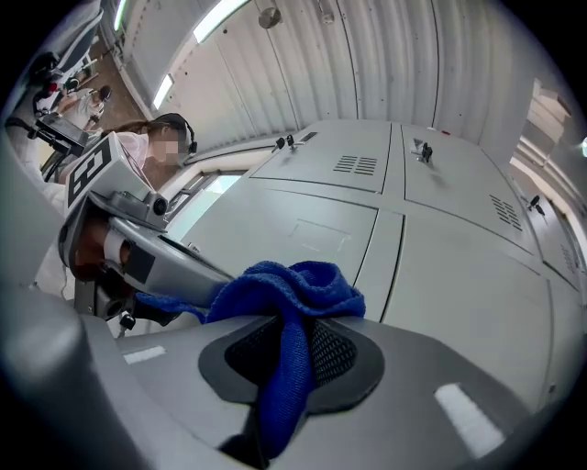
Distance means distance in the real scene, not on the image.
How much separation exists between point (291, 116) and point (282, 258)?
6.271 ft

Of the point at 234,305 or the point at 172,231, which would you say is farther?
the point at 172,231

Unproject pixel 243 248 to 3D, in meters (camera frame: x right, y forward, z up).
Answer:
(-0.063, 0.168, -0.015)

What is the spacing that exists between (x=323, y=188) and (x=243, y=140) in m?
2.44

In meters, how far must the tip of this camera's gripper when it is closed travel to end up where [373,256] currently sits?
0.09

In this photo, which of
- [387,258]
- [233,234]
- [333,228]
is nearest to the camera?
[387,258]

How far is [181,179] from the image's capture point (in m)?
2.58

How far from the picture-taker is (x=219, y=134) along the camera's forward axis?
205.2 cm

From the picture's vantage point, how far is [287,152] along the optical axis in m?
0.32

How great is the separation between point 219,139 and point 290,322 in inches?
124.55

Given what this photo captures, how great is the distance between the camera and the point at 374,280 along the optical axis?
10.6 centimetres

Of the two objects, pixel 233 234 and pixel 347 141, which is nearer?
pixel 233 234

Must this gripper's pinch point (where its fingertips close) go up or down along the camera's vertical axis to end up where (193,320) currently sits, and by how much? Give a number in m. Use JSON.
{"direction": "down", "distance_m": 0.048}

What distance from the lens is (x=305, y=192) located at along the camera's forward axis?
7.91 inches

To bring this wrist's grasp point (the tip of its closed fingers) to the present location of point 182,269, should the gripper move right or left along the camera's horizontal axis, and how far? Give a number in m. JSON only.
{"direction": "left", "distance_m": 0.060}

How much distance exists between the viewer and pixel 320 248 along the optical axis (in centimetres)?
14.0

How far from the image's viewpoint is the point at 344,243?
5.33 inches

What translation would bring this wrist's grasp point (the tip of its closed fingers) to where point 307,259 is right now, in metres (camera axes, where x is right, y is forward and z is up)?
(0.021, 0.030, 0.030)

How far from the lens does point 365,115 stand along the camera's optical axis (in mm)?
1012

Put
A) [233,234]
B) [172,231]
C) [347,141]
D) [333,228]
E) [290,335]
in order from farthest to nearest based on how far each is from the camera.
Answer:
1. [172,231]
2. [347,141]
3. [233,234]
4. [333,228]
5. [290,335]

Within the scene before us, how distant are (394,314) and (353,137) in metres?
0.38

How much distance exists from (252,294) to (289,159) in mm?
293

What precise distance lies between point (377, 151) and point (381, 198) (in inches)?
5.93

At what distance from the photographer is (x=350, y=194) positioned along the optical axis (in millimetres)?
175

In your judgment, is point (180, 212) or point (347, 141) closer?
point (347, 141)

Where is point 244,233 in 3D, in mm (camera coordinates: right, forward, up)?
(-68, 184, 3)

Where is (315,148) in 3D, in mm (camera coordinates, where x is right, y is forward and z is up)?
(50, 296, 209)
